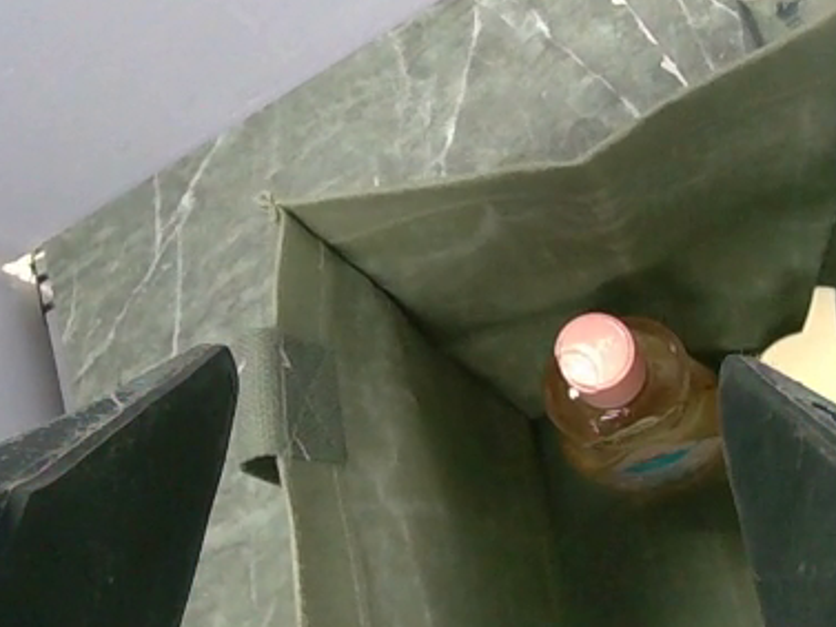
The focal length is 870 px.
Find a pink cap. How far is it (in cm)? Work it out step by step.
Pixel: (599, 362)
Opposite edges: (579, 316), (618, 403)
Span in the image = √((618 − 579)² + (403 − 316)²) = 95 px
Real span ≈ 3.8 cm
Depth = focal length × real span ÷ span in the image = 870 × 3.8 ÷ 95 = 34.8 cm
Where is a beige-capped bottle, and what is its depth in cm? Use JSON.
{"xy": [633, 404], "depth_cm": 34.9}
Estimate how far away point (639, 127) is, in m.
0.259
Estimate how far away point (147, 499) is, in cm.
12.0
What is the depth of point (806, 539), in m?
0.111
